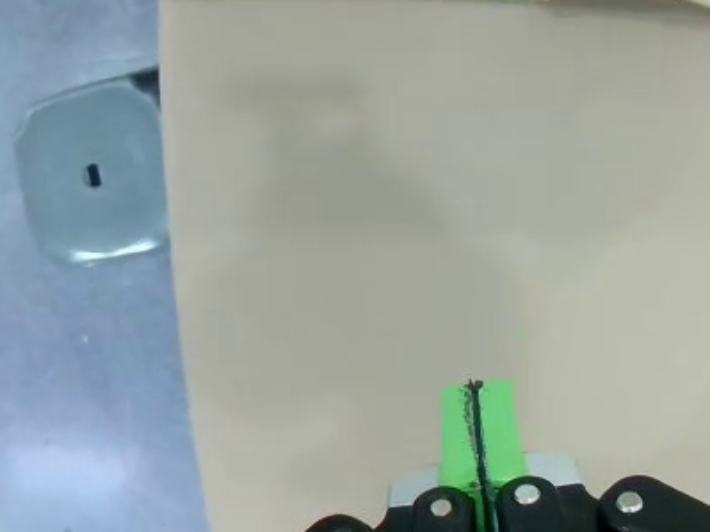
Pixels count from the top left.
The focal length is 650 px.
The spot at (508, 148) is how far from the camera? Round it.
39 centimetres.

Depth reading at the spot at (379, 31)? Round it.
37 centimetres.

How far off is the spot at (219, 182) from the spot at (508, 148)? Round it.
18 centimetres.

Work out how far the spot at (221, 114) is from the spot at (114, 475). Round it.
141 centimetres.

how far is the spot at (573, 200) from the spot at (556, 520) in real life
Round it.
33 centimetres.

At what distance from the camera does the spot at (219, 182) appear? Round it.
40 centimetres.

